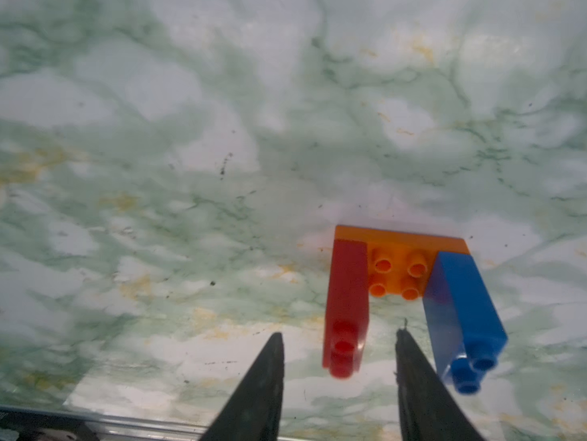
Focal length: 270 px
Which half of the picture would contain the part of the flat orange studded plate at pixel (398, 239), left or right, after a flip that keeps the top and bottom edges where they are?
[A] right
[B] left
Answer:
[B]
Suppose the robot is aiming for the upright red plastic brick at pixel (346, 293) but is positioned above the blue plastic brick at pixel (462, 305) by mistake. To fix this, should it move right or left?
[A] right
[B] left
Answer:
[B]
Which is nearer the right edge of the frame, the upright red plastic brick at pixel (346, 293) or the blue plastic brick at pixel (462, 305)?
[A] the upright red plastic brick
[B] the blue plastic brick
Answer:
[B]
